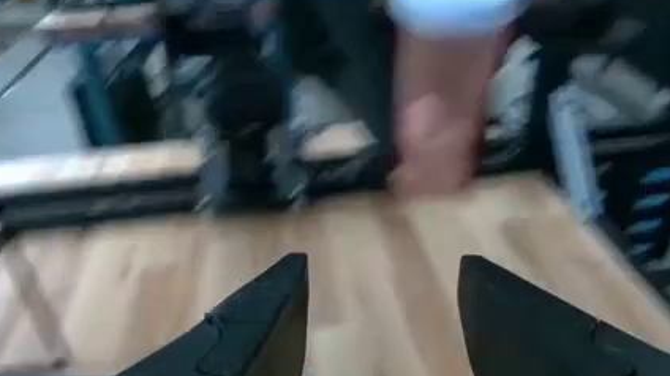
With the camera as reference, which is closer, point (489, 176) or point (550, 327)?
point (550, 327)

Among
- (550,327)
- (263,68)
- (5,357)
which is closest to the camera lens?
(550,327)

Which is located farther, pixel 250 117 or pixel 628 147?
pixel 628 147

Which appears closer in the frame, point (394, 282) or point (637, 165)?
point (394, 282)

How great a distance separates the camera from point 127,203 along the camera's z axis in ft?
2.005

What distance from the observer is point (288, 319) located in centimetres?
7.8

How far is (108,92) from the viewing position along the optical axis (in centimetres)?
162.3

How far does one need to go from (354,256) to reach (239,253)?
12.3cm

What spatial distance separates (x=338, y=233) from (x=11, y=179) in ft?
1.473

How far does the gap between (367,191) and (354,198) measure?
0.021 m

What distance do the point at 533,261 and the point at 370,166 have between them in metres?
0.218

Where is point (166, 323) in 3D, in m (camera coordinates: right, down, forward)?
(-0.153, 0.123, 0.467)

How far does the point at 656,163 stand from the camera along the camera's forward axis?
65.4 centimetres

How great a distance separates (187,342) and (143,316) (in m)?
0.450

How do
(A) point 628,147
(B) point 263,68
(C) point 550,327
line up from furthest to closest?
1. (A) point 628,147
2. (B) point 263,68
3. (C) point 550,327

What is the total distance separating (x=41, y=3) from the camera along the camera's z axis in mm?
4795

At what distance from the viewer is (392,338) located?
438mm

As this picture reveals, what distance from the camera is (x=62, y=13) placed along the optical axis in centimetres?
154.5

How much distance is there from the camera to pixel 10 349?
45.1 cm

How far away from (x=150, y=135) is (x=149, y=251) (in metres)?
1.689

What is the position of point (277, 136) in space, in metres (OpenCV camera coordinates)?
(-0.067, -0.060, 0.599)

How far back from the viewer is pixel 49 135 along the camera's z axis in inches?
104.83

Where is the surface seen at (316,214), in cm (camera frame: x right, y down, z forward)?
(-2.1, 3.0, 60.0)
